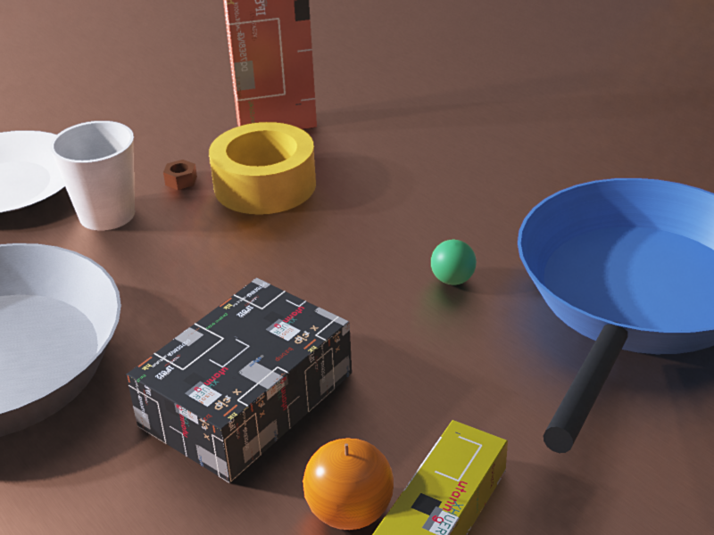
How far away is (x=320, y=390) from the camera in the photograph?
0.874 m

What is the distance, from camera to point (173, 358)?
84.1 centimetres

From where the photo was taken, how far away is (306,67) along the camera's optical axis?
1206 mm

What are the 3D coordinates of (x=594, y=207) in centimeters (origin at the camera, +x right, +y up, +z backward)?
(23.9, 6.0, -105.7)

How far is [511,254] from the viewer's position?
1.038 m

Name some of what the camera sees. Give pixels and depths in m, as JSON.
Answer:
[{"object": "nut", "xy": [179, 174], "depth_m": 1.147}, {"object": "pan", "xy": [621, 276], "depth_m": 0.997}]

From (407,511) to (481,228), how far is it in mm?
407

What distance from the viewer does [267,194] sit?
1.096 metres

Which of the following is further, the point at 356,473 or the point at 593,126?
the point at 593,126

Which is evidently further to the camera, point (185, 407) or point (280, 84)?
point (280, 84)

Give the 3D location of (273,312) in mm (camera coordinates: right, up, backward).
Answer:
(-70, -38, -884)

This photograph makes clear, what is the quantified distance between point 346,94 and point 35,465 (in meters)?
0.658

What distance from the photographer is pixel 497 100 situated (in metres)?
1.295

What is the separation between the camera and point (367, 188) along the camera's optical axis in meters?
1.143

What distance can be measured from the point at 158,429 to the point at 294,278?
0.234 meters

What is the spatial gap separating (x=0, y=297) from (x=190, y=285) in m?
0.180

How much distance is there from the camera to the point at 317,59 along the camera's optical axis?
55.22 inches

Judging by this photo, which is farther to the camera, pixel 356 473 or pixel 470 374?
pixel 470 374
